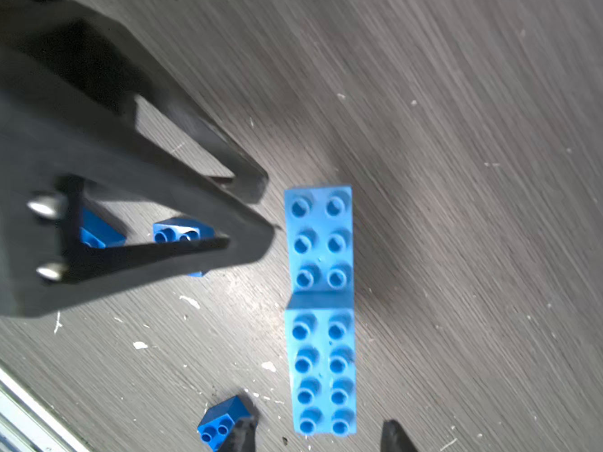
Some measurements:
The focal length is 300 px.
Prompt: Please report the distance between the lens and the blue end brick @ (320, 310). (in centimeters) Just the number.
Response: 13

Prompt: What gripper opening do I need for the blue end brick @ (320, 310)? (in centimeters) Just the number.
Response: 3

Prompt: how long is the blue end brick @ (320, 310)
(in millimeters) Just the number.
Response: 106

